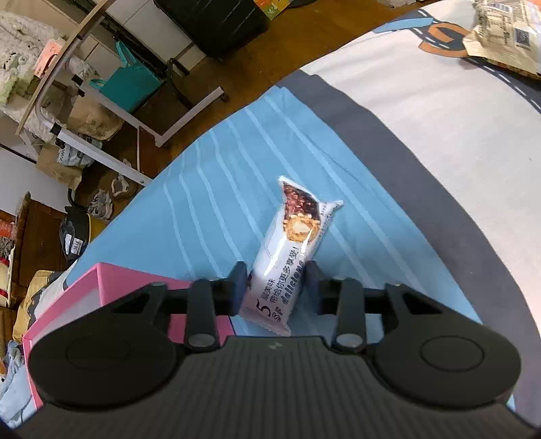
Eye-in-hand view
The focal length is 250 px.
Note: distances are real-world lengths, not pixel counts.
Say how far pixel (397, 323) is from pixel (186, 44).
The straight-line distance between pixel (397, 323) and pixel (186, 44) is 148.0 cm.
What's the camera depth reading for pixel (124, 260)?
The photo places pixel (124, 260) at a depth of 25.8 cm.
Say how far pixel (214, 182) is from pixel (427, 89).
The direct distance between pixel (214, 182) and pixel (427, 89) works out to 20.4 cm.
